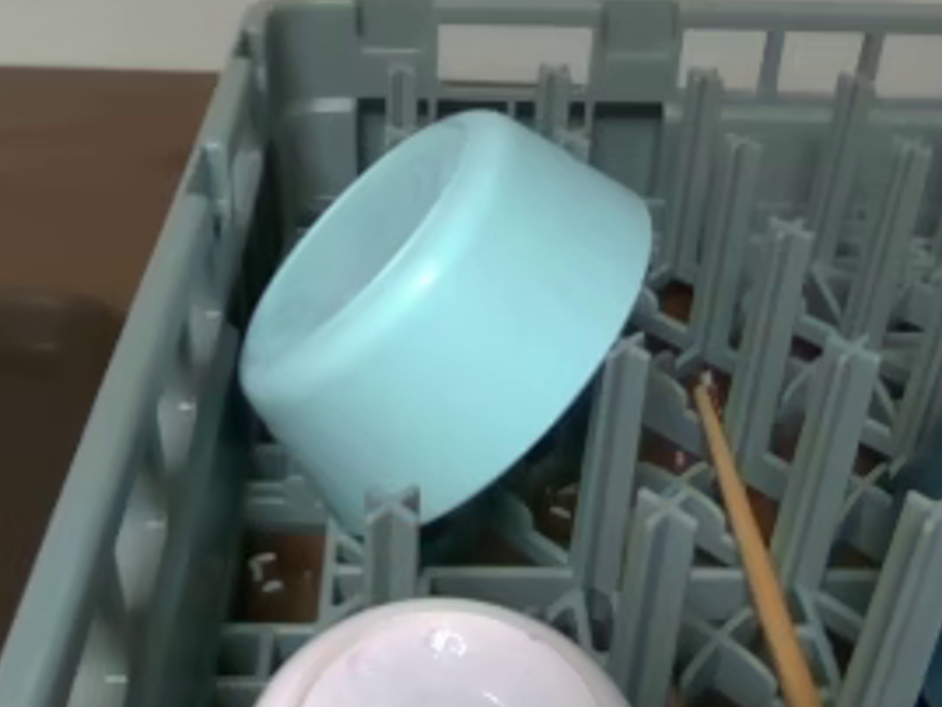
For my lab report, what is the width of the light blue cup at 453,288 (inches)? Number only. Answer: 3.9
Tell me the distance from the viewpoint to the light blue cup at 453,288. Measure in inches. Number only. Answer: 9.9
